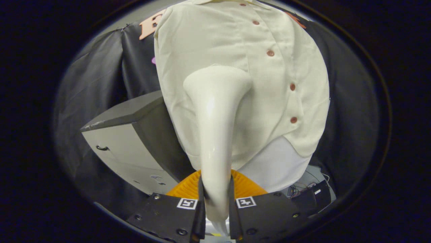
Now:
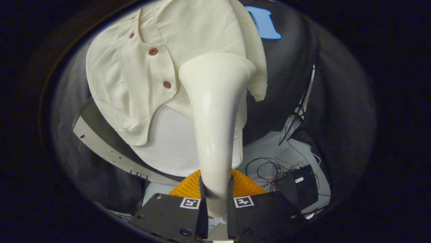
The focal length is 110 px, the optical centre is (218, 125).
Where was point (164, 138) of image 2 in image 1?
[259, 163]
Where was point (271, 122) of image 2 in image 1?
hidden
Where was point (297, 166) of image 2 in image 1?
[310, 185]
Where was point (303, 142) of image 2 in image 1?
[315, 166]
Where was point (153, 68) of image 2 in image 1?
[292, 101]
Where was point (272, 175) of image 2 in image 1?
[289, 194]
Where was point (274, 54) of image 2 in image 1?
hidden
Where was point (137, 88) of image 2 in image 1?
[270, 113]
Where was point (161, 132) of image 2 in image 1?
[262, 157]
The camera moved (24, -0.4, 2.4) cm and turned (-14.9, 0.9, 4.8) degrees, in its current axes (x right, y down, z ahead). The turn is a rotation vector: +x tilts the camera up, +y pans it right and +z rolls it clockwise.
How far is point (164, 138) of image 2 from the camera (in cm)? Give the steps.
In image 1: (259, 163)
Lens distortion: too large to triangulate
Estimated depth ~ 24.9 cm
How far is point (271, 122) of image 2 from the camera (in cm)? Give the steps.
In image 1: hidden, so can't triangulate
Estimated depth ~ 88.4 cm
